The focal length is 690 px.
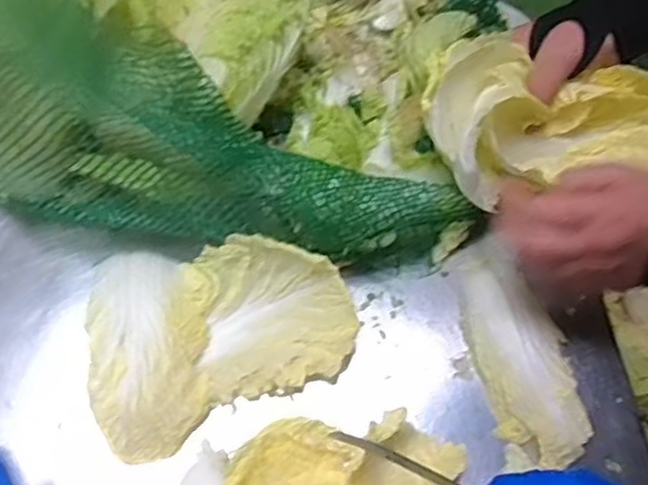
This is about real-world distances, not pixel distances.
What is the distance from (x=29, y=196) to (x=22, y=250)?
3.12 inches

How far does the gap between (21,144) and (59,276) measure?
5.56 inches

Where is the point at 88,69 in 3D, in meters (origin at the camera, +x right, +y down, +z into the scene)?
(-0.176, -0.129, 0.505)

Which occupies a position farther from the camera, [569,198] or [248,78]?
[248,78]

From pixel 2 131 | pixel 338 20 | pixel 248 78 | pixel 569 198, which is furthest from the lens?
pixel 338 20

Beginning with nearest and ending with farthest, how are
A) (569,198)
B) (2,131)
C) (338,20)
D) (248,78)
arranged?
(569,198) → (2,131) → (248,78) → (338,20)

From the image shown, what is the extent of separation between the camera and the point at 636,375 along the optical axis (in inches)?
35.80

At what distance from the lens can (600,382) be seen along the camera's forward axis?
0.582 meters

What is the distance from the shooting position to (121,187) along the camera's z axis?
56.2 centimetres

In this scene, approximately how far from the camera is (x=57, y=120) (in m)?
0.509

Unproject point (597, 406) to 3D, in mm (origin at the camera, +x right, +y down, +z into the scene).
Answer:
(221, 133, 573)

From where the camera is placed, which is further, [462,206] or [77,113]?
[462,206]

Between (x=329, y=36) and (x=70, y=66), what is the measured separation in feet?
0.984

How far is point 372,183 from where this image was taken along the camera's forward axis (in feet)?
1.888

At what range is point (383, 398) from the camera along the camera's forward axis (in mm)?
592

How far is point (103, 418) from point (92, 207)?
17.6cm

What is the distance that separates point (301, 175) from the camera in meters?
0.551

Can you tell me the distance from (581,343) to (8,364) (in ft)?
1.632

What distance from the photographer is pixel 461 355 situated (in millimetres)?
592

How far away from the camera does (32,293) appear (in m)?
0.611

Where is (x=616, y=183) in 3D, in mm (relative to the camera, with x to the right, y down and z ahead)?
(196, -40, 483)

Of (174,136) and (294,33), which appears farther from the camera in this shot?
(294,33)

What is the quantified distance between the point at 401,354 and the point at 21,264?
0.358 metres
